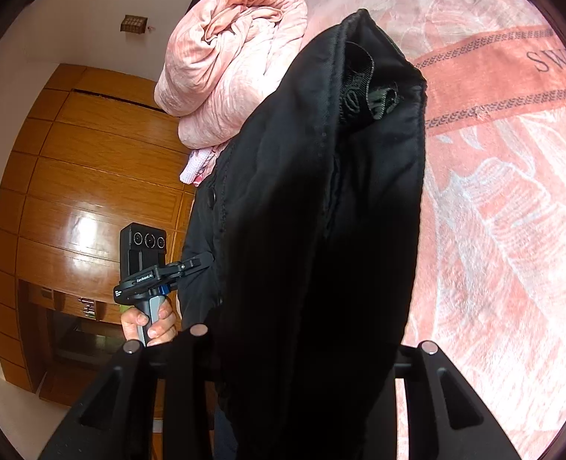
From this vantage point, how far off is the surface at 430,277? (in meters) roughly 0.182 metres
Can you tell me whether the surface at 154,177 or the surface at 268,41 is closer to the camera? the surface at 268,41
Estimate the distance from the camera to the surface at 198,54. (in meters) roughly 0.417 metres
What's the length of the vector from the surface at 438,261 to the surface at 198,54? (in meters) roughly 0.638 metres
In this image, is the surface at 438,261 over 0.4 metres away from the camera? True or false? false
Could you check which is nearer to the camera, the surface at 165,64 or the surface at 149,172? the surface at 165,64
